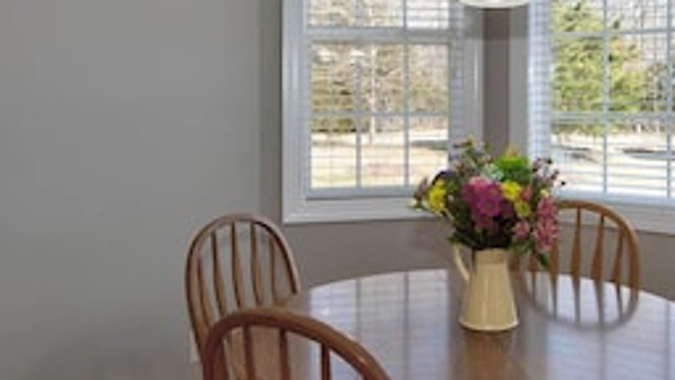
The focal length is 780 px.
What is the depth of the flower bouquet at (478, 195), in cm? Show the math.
Edge pixels: (412, 193), (558, 228)
True size: about 34.9 cm
Apparent size = sqrt((558 - 412)^2 + (228 - 193)^2) = 150 px
Depth = focal length * true size / apparent size = 780 * 34.9 / 150 = 181.5 cm
